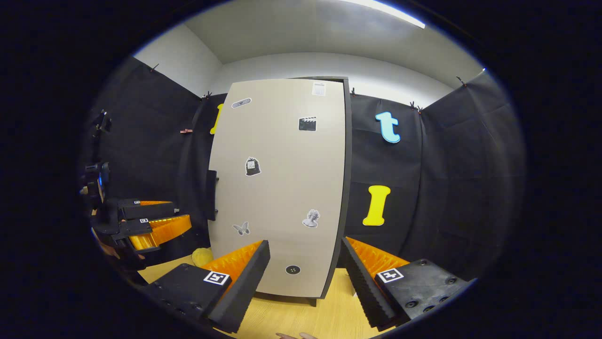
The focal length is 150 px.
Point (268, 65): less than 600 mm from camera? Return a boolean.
false
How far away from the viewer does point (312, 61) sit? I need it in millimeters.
Point (312, 61) sits about 1061 mm away.
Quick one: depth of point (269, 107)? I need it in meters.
Close to 0.35 m.
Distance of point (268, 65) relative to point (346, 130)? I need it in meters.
I get 1.50 m.
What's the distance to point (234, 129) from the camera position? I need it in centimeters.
It's 35 cm away.
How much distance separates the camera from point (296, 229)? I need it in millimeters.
The depth is 316 mm.
